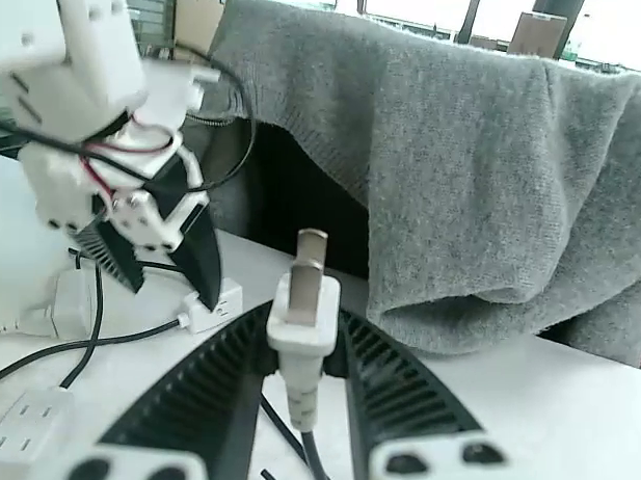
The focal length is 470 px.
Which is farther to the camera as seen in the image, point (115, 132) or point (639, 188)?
point (639, 188)

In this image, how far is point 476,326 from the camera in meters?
0.366

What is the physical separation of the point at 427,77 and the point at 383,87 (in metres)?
0.032

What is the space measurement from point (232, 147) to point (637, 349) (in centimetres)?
42.6

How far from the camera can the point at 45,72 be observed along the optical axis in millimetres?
194

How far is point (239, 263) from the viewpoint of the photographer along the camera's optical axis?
50.2 centimetres

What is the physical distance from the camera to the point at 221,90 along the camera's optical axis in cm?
42.4

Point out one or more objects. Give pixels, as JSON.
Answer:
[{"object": "windows", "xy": [421, 5]}]

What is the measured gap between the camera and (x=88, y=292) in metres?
0.394

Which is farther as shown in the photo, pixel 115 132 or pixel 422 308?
pixel 422 308

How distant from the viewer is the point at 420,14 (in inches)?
94.61

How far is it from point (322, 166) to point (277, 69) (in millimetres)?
94

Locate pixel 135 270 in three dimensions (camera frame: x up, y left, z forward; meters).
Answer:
(-0.018, 0.110, 0.280)

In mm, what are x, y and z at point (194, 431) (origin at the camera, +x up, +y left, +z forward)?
(-34, 22, 83)

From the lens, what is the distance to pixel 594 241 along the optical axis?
0.333 metres

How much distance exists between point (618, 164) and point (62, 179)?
0.341 metres

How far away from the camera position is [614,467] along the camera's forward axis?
1.097 feet

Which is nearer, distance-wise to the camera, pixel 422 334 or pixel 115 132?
pixel 115 132
